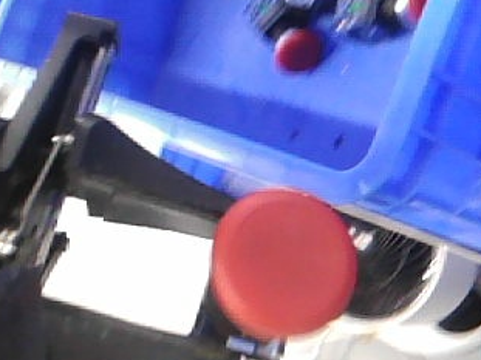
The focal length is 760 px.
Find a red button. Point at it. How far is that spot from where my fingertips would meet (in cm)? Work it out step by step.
Where the fingertips would meet: pixel (270, 314), depth ≈ 11.7 cm
Red button: pixel (283, 266), depth ≈ 18.8 cm
Forward = object depth - fingertip depth = 18.8 - 11.7 = 7.1 cm
Right of the fingertips ≈ 0.5 cm
Down from the fingertips ≈ 0.8 cm
Total distance = √(forward² + right² + down²) = √(7.1² + 0.5² + 0.8²) = 7.2 cm
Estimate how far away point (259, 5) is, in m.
0.613
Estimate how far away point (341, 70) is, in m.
0.562
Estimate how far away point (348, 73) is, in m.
0.557
